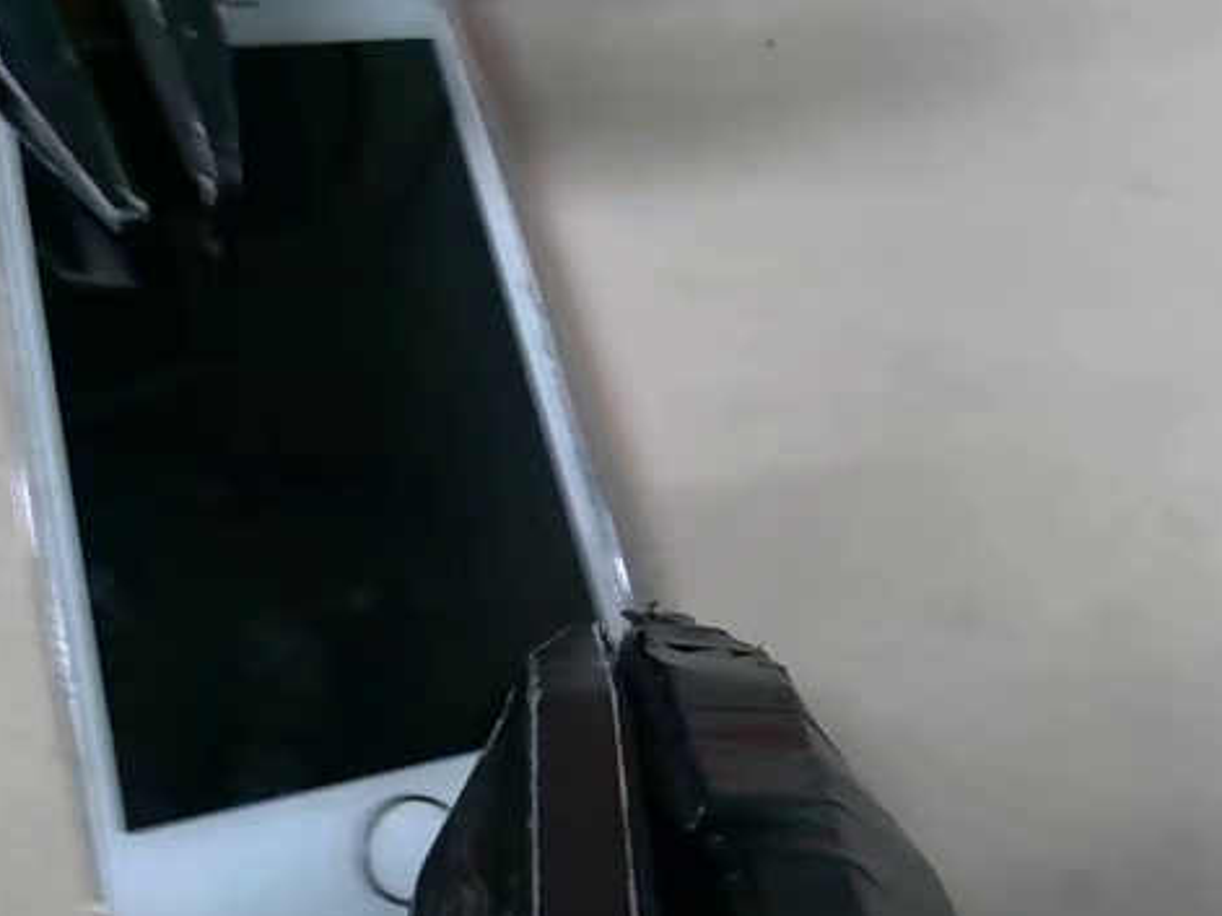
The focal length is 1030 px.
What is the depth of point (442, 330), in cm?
11.3
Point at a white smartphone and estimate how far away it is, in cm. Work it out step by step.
Position in the image: (312, 701)
Endpoints: (30, 531), (574, 422)
Size in the image = sqrt((574 - 30)^2 + (531 - 422)^2) = 555 px
True size ≈ 5.8 cm
Depth = focal length * true size / size in the image = 1030 * 5.8 / 555 = 10.8 cm
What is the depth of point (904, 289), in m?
0.119
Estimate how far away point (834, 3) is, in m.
0.130
